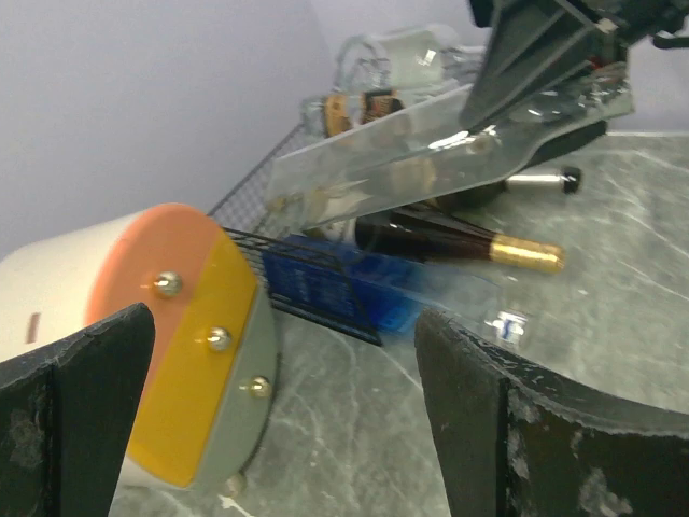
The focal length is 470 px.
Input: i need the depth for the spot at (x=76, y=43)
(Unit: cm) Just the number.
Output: 51.6
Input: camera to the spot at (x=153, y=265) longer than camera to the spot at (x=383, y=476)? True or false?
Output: false
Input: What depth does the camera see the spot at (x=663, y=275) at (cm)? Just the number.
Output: 45.8
